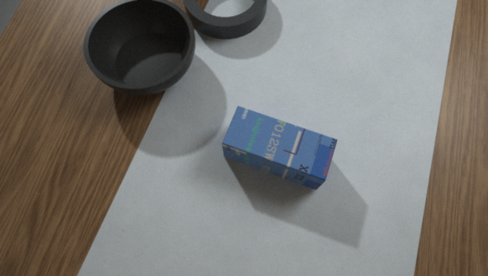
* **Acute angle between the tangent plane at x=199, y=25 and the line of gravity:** 0 degrees
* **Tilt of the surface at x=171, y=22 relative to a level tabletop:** 65 degrees
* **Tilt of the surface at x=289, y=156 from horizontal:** 0 degrees
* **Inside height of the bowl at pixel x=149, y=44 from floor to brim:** 3.8cm
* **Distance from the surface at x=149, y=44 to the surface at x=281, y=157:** 21.2cm
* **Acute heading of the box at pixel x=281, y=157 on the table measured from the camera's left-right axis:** 21 degrees
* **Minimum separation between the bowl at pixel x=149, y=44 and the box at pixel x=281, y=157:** 7.0cm
